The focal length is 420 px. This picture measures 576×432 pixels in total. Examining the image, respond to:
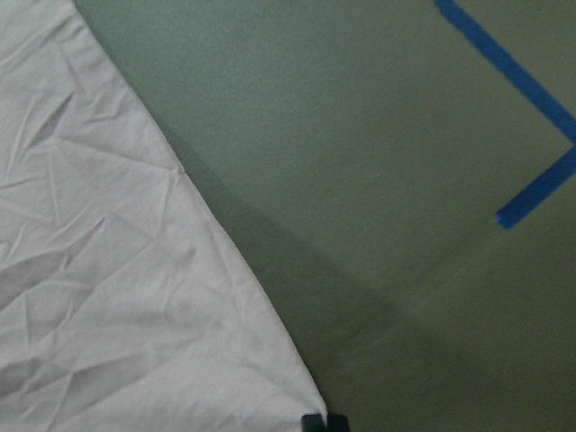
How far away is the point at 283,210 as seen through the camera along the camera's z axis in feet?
0.75

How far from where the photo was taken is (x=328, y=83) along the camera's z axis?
23.8 cm

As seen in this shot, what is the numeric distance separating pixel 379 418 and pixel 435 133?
0.15 metres

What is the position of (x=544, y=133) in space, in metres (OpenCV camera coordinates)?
(0.136, -0.043, 0.220)

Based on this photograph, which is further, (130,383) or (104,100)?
(104,100)

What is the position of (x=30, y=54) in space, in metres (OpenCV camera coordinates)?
(-0.161, -0.100, 0.258)

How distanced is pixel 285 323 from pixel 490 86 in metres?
0.17

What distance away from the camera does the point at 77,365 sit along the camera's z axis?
22.0 centimetres

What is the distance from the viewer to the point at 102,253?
232 mm

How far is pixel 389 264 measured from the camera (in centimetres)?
21.9

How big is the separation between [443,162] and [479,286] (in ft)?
0.22

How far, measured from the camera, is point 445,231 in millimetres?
218

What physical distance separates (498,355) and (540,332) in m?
0.02

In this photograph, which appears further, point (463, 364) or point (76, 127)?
point (76, 127)

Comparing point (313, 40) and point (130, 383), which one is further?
point (313, 40)

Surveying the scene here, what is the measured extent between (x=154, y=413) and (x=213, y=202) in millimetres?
114

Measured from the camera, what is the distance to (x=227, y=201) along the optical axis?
234 millimetres

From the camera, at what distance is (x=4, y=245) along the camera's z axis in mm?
235

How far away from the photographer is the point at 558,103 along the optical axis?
0.22 meters

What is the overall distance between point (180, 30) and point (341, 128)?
11.6cm

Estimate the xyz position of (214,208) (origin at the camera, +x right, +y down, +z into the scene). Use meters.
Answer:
(-0.042, -0.004, 0.234)
